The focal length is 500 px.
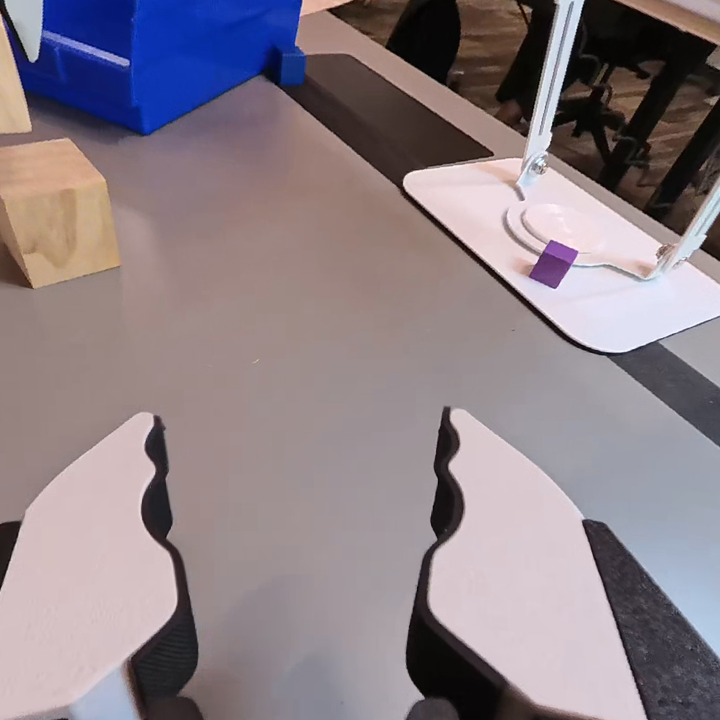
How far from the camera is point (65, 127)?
39.8 cm

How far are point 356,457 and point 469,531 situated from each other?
14.9 centimetres

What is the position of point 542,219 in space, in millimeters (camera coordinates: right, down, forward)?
(134, -99, 419)

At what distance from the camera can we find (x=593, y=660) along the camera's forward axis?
64 millimetres

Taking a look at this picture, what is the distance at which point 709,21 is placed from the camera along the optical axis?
0.29 meters

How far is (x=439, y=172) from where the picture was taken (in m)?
0.46

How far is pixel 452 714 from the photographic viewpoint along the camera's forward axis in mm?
54

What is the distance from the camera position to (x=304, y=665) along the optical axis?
0.16 metres

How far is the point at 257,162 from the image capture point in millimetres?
419

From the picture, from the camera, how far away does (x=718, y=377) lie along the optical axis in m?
0.34

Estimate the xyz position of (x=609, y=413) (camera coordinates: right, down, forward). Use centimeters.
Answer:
(13.6, 3.4, 29.4)

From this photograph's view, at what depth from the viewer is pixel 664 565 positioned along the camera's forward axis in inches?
8.95

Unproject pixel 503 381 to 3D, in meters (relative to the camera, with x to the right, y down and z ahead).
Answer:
(0.079, 0.016, 0.294)
